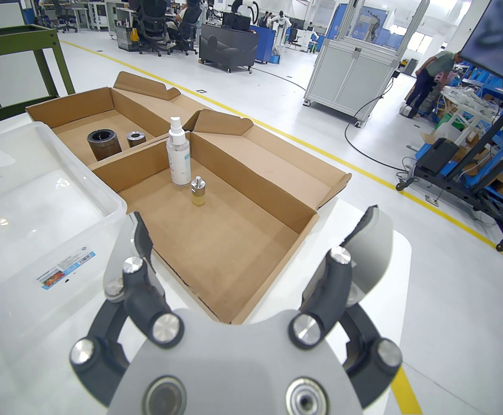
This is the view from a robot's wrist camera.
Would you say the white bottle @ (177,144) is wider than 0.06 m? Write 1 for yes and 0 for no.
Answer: 0
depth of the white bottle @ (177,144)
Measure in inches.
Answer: about 12.9 in
